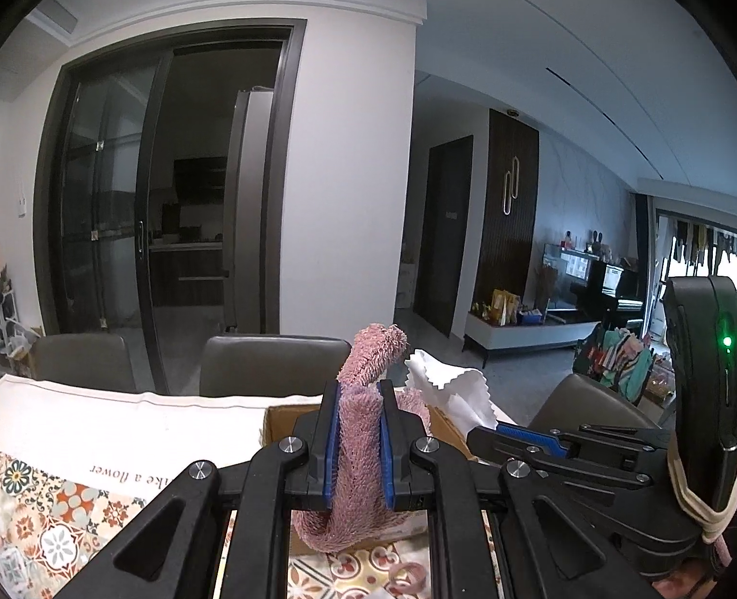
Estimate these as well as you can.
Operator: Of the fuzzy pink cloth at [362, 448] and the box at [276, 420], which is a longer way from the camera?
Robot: the box
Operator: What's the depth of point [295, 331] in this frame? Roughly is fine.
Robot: around 1.4 meters
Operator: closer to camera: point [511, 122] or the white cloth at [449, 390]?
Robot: the white cloth at [449, 390]
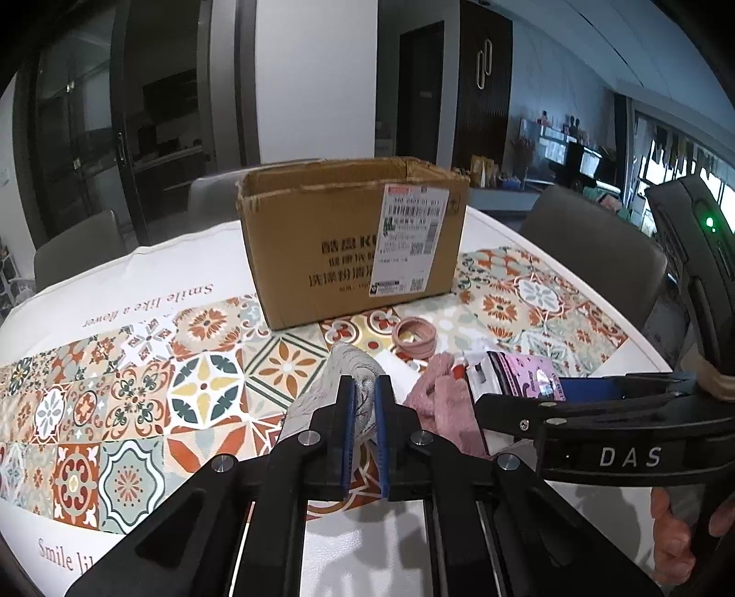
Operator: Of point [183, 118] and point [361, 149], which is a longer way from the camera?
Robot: point [183, 118]
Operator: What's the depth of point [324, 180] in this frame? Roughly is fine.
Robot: around 0.3 meters
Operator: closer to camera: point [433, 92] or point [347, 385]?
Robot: point [347, 385]
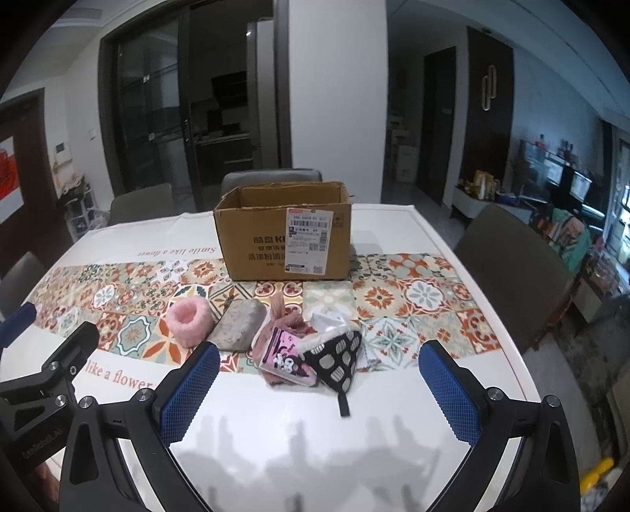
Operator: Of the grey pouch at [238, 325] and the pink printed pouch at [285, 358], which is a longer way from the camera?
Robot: the grey pouch
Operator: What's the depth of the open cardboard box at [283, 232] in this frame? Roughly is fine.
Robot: around 0.4 meters
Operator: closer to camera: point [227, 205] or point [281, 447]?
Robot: point [281, 447]
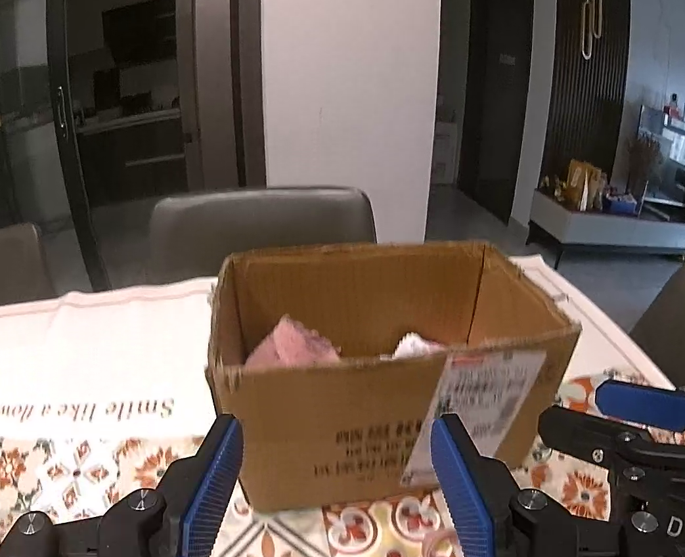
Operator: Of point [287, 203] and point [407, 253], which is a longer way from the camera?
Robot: point [287, 203]
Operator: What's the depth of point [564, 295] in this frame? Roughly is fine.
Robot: around 0.6 meters
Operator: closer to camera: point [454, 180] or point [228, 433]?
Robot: point [228, 433]
